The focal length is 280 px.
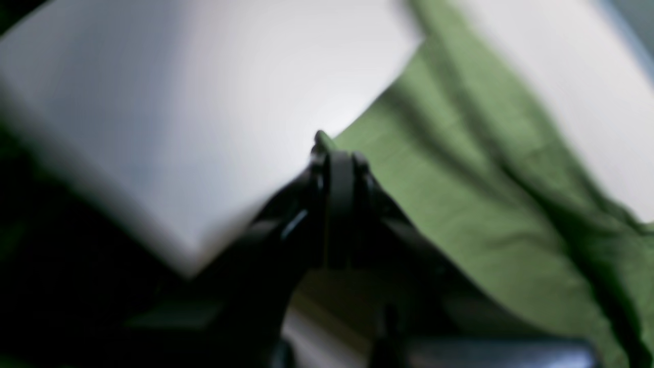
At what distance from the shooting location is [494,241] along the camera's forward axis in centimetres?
25.0

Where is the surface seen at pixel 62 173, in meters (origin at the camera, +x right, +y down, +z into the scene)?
(-0.166, -0.009, 0.168)

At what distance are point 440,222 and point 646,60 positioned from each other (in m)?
0.56

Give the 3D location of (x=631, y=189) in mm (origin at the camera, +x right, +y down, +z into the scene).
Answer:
(365, 3, 332)

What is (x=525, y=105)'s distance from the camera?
319 millimetres

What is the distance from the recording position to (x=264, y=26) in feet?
0.82

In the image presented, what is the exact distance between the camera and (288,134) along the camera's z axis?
0.22m

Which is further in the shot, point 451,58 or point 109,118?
point 451,58

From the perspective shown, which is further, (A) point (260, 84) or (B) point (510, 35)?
(B) point (510, 35)

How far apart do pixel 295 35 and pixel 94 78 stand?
160 millimetres

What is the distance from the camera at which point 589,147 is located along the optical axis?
33.3 centimetres

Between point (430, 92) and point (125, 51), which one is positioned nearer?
point (125, 51)

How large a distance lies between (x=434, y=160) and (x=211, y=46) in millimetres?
216

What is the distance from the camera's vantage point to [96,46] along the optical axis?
0.20 meters

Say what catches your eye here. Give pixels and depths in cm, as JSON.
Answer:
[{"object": "t-shirt", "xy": [460, 205], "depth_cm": 25.0}]

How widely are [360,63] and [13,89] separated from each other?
10.15 inches

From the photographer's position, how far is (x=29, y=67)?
18.0 cm

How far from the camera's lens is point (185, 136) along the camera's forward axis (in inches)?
7.72
